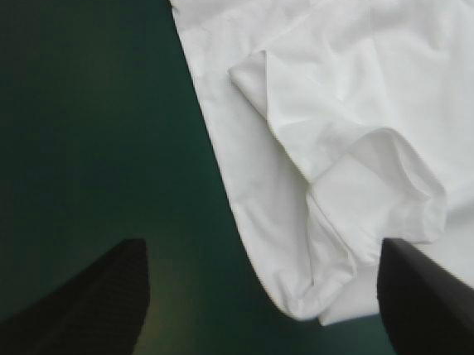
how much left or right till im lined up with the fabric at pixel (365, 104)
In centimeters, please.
8.9 cm right
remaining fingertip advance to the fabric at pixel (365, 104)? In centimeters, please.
24.1 cm
